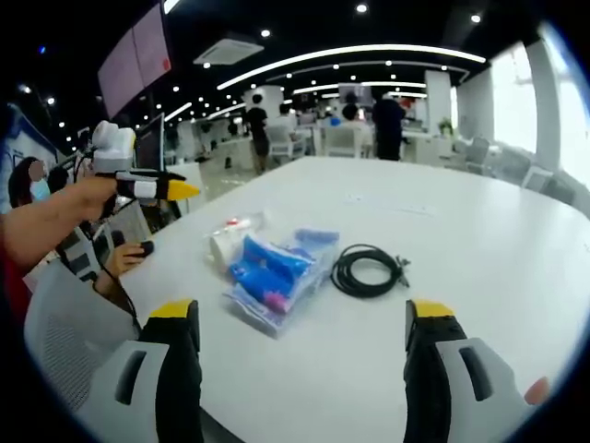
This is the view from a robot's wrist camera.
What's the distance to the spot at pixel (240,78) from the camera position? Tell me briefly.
It's roughly 4.15 meters from the lens.
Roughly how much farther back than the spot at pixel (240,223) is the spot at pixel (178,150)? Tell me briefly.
Looks like 4.36 meters.
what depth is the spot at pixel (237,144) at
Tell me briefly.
It's 4.56 meters away.
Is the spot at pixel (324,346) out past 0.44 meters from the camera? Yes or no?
No
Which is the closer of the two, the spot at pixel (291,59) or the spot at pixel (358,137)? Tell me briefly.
The closer one is the spot at pixel (358,137).
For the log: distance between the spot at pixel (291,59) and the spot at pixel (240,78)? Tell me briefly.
About 1.61 meters, straight-line.
